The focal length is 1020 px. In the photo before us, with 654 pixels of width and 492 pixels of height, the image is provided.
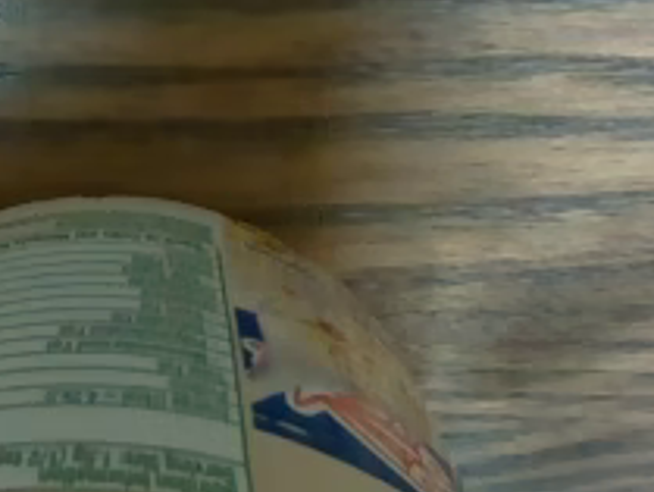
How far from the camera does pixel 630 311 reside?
0.379ft

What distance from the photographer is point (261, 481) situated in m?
0.066

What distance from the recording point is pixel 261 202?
103 millimetres

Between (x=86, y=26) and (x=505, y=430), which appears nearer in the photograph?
(x=86, y=26)

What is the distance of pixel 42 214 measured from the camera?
0.095m

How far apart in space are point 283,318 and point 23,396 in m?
0.026

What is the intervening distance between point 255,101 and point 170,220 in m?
0.014

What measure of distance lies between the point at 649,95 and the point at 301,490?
0.059m

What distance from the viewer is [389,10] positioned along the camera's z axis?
98 mm

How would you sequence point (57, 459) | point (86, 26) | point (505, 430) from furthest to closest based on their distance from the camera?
point (505, 430), point (86, 26), point (57, 459)

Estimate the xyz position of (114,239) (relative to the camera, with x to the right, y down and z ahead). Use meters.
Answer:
(-0.019, -0.001, 0.089)

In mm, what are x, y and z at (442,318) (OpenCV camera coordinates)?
(12, 8, 112)

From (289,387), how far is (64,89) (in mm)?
39

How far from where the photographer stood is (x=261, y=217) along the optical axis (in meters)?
0.104

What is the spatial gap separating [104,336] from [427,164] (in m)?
0.043

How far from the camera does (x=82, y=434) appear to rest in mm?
65

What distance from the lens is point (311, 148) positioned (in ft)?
0.335

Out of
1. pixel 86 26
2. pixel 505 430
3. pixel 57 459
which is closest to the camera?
pixel 57 459

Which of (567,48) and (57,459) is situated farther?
(567,48)

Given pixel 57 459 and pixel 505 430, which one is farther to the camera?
pixel 505 430

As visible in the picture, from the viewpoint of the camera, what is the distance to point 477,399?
0.117m

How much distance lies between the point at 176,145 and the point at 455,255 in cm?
3.1

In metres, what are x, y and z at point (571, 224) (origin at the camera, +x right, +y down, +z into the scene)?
(0.024, -0.002, 0.110)
